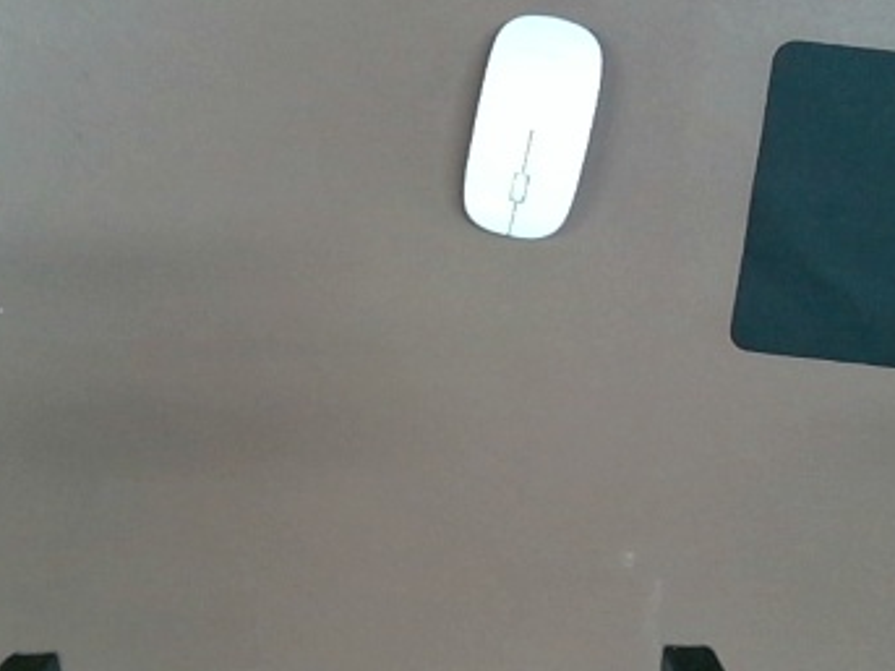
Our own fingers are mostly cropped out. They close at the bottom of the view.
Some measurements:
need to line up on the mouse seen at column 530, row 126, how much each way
Right: 6.0 centimeters, then up: 11.2 centimeters
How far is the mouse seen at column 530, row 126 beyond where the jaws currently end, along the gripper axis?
36.0 centimeters
